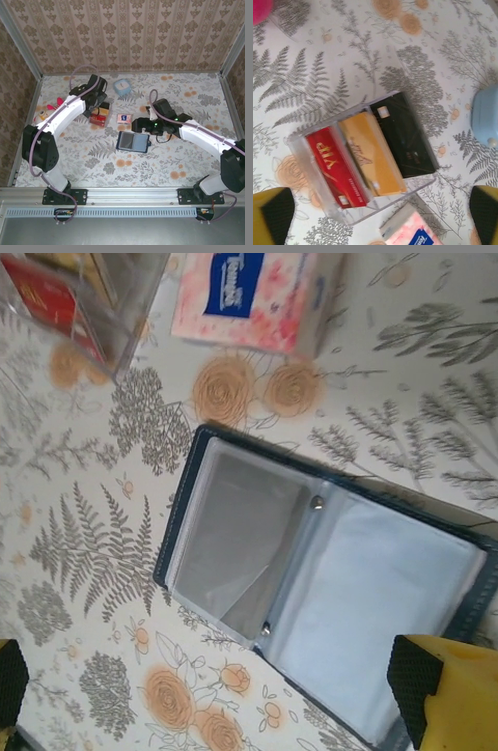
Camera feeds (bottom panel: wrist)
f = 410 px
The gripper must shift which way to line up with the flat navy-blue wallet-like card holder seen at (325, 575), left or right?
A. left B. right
B
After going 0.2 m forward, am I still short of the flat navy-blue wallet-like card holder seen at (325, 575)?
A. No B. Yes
A
